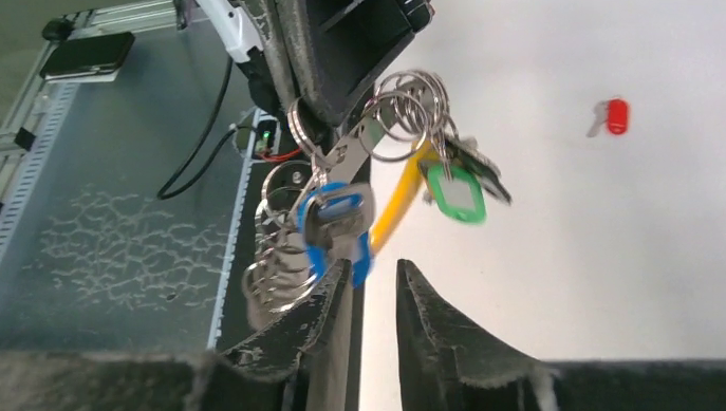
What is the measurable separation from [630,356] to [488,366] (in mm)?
401

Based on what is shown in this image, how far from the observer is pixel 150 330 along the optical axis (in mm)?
510

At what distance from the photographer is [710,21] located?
53.9 centimetres

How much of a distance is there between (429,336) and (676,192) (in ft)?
1.565

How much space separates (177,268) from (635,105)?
1.850 ft

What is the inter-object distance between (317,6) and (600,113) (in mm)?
464

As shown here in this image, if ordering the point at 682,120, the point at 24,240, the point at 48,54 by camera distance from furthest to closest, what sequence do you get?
the point at 48,54
the point at 24,240
the point at 682,120

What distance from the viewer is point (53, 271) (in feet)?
1.923

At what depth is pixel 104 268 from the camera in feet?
1.861

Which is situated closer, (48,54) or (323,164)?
(323,164)

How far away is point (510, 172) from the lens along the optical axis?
0.503 m

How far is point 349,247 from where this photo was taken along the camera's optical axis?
0.505 feet

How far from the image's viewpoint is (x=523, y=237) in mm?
463

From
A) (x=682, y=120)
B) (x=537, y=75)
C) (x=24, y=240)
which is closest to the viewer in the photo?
(x=682, y=120)

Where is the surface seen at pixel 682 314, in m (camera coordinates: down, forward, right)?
(0.098, 0.393, 0.287)

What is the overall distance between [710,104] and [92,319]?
2.439 ft

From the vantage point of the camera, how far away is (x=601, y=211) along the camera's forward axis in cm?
45.7

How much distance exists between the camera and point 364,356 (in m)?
0.444

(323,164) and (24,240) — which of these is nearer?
(323,164)

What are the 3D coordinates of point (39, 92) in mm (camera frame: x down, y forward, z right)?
(-191, 784, -546)

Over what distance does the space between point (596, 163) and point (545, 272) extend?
5.53 inches

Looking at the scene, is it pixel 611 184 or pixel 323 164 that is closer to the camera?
pixel 323 164

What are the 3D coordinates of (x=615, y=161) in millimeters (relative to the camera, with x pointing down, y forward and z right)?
(-48, 480, 273)
